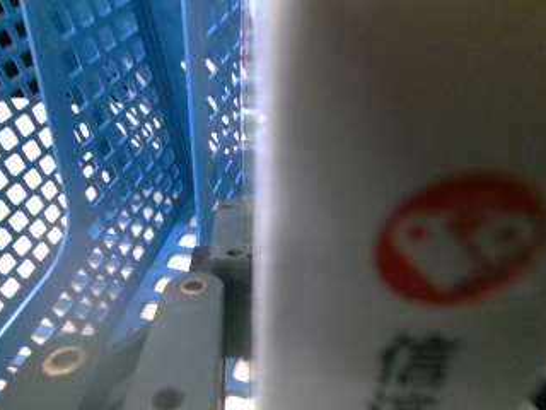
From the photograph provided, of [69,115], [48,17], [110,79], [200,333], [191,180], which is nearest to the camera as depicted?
[200,333]

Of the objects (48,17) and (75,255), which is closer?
(48,17)

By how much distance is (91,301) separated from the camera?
237mm

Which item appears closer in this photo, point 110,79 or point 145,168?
point 110,79

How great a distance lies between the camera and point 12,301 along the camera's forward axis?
0.261 metres

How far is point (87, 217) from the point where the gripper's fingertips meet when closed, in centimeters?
16.0

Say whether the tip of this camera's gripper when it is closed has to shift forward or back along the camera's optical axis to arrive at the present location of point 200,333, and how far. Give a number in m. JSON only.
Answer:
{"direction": "back", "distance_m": 0.050}

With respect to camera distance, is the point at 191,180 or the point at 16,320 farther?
the point at 191,180

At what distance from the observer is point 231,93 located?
202 millimetres

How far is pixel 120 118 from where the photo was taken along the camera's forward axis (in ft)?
0.804

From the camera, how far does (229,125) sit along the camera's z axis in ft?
0.683

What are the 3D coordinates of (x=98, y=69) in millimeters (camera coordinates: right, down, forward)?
(-107, -83, 217)

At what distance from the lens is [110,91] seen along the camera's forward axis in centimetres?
23.1

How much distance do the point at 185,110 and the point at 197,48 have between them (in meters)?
0.151

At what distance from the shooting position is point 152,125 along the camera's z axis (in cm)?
28.8

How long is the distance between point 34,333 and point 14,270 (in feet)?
0.311

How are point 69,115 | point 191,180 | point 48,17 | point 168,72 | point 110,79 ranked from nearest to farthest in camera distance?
point 48,17, point 69,115, point 110,79, point 168,72, point 191,180

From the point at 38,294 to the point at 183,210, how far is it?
172 millimetres

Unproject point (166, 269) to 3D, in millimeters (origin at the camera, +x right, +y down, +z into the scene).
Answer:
(-89, 54, 304)

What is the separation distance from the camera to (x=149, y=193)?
29.4 centimetres

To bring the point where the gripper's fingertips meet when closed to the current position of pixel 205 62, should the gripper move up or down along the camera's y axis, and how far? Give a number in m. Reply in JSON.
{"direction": "up", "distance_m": 0.073}

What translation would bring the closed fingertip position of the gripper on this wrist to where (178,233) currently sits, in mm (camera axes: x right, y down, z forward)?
(-86, 19, 220)

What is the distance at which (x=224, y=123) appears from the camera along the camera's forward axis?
20.1 cm

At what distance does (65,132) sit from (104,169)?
1.69 inches

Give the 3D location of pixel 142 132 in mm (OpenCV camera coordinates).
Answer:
(-99, -55, 274)
